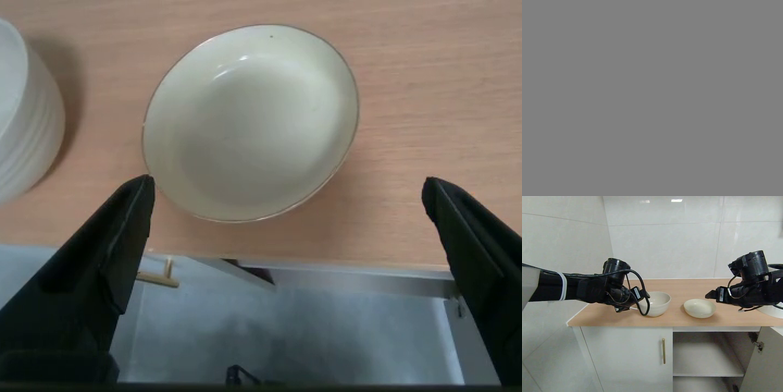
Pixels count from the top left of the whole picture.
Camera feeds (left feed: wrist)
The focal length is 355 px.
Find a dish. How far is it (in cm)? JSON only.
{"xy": [250, 120], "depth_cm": 25.3}
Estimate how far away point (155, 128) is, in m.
0.245
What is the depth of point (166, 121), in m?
0.252
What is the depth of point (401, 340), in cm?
88.7
